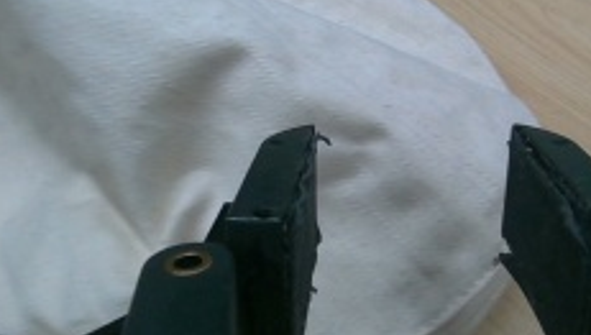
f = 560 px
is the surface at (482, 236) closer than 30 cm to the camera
Yes
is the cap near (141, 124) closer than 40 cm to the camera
Yes
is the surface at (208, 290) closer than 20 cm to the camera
Yes
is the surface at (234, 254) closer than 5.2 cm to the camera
No
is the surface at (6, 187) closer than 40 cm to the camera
Yes
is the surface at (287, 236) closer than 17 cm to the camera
Yes
